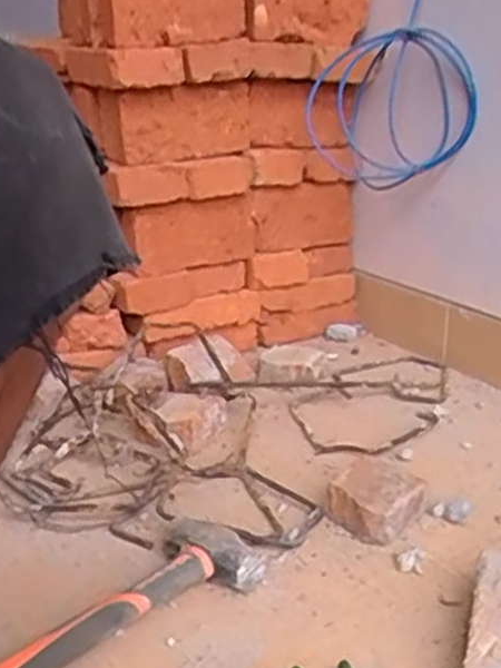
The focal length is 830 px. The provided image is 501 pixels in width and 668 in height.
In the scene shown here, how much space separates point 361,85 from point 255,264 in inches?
11.41

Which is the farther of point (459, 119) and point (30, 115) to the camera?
point (459, 119)

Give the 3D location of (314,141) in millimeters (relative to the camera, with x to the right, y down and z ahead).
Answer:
(89, -265, 1155)

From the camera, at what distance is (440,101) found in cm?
104.5

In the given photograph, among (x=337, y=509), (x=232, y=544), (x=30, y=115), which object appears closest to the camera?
(x=30, y=115)

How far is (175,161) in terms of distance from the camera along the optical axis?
3.667 feet

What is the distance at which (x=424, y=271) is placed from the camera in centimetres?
120.2

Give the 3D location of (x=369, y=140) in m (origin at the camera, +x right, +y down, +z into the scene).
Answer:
(0.161, -0.262, 1.129)

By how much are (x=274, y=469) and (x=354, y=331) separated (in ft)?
1.39

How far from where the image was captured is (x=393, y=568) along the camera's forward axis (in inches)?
30.41

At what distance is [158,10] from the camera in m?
1.03

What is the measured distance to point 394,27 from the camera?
104.2cm

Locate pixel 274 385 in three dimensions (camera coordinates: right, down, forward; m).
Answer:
(0.033, 0.070, 1.128)

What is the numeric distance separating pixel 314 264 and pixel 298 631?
0.68 m

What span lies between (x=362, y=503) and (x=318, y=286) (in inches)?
21.27

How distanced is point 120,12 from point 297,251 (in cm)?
41.3

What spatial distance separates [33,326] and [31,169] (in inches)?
2.47

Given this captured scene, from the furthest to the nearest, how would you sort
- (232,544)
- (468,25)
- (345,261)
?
(345,261), (468,25), (232,544)

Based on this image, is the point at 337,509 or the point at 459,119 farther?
the point at 459,119

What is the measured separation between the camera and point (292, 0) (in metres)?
1.08

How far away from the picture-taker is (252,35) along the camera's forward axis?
1.08m

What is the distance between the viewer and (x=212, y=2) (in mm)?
1048

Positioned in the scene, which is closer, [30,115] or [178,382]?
[30,115]
